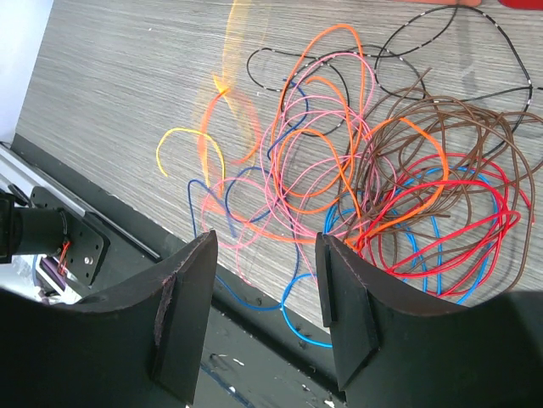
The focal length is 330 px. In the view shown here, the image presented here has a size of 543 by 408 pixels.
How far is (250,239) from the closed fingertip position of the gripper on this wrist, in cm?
17.7

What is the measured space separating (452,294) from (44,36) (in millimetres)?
698

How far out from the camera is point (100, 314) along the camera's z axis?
52mm

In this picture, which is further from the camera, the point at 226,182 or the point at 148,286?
the point at 226,182

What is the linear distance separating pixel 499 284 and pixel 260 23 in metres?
0.32

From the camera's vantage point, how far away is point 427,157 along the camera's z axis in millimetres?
253

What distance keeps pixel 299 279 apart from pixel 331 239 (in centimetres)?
16.7

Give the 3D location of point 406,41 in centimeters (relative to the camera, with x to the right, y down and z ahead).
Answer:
(11.0, -13.3, 27.0)

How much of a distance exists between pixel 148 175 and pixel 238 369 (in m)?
0.24

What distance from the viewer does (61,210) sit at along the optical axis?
1.497 ft

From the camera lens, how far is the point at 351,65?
11.42 inches

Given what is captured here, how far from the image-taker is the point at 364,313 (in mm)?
80

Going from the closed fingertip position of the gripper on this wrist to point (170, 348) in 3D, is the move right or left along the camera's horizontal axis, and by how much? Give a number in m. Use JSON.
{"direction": "left", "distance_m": 0.023}

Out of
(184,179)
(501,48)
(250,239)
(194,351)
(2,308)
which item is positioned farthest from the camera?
(184,179)

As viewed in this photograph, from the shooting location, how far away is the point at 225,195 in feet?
1.13

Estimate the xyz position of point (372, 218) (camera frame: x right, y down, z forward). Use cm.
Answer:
(7.7, 1.2, 25.5)

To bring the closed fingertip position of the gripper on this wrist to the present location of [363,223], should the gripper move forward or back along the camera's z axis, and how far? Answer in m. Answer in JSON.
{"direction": "forward", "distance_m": 0.105}

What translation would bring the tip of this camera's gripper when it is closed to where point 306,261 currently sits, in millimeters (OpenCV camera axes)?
(33, 33, 144)

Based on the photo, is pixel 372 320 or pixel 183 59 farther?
pixel 183 59

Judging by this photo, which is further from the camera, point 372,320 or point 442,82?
point 442,82

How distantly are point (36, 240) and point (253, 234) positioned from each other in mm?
295

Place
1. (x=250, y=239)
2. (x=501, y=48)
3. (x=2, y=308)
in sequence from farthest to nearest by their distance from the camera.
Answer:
(x=250, y=239) > (x=501, y=48) > (x=2, y=308)

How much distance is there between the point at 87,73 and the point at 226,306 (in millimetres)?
398

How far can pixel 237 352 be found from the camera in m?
0.32

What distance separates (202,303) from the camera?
0.12 metres

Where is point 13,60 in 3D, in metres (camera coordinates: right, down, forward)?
(-0.467, -0.256, 0.592)

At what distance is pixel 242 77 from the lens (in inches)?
13.66
